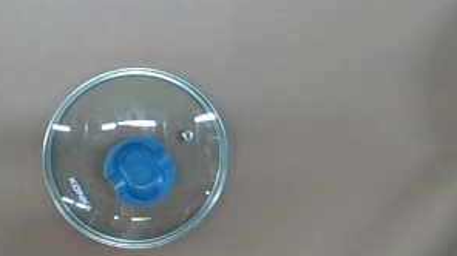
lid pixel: <136, 159>
